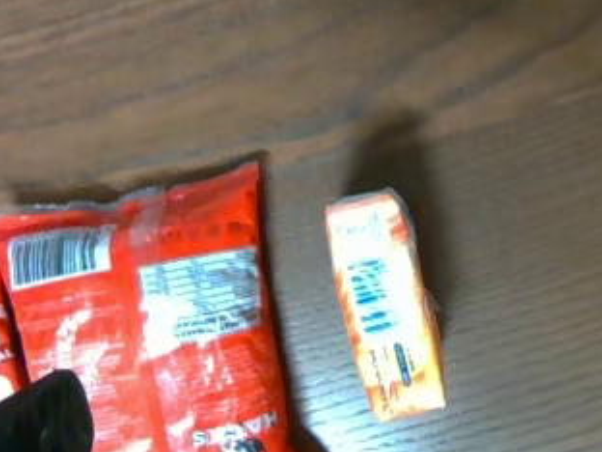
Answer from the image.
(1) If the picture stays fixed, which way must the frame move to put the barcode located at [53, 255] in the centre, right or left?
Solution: left
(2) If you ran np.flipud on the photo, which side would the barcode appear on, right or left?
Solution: left
